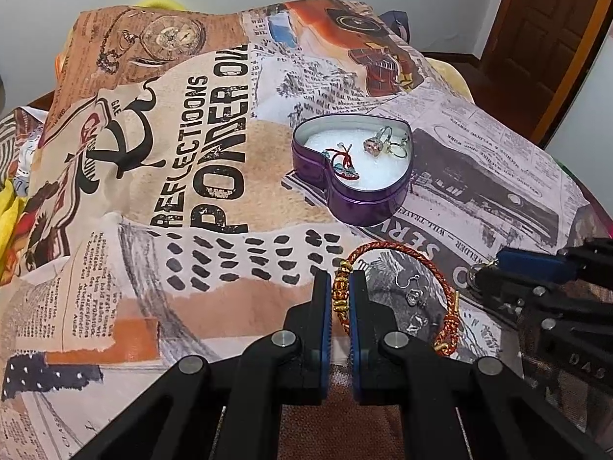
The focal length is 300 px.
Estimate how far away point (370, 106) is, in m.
0.33
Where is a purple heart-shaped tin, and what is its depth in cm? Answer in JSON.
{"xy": [361, 208], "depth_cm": 20.9}
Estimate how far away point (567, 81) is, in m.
0.87
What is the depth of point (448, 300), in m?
0.14
